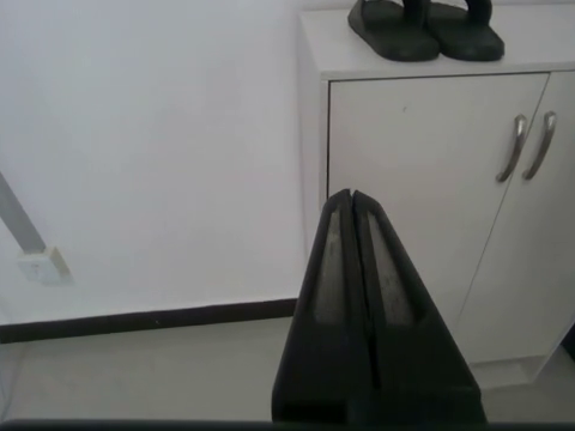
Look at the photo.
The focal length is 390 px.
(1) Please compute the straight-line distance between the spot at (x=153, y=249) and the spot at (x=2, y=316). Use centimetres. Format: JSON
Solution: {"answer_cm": 39.2}
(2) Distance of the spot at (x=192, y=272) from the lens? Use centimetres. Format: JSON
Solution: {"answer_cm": 84.4}
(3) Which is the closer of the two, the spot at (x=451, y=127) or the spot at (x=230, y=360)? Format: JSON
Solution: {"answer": "spot at (x=451, y=127)"}
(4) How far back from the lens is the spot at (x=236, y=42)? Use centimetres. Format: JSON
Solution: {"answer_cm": 57.4}
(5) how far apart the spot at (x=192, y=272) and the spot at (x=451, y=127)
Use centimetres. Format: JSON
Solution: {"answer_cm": 62.3}
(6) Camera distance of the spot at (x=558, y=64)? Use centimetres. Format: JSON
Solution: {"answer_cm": 35.7}
